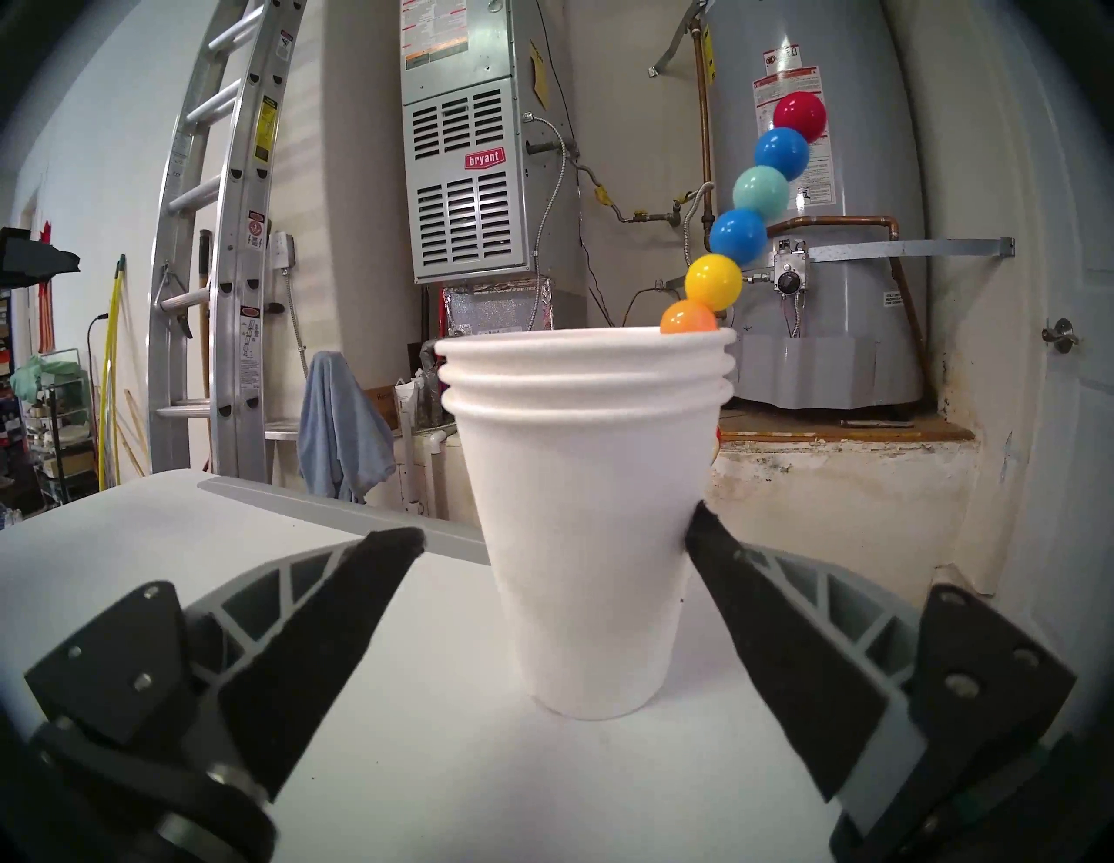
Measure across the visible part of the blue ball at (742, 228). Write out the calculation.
True size: about 1.6 cm
Opposite edges: (728, 257), (752, 210)
Size in pixels = sqrt((752 - 728)^2 + (257 - 210)^2) = 53 px
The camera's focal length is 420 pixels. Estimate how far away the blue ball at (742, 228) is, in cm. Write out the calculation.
Distance from the camera = focal length * true size / size in pixels = 420 * 1.6 / 53 = 12.7 cm
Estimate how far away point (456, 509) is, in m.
1.305
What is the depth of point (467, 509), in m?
1.294
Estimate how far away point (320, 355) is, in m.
1.000
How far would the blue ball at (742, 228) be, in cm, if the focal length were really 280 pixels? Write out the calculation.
Distance from the camera = focal length * true size / size in pixels = 280 * 1.6 / 53 = 8.5 cm
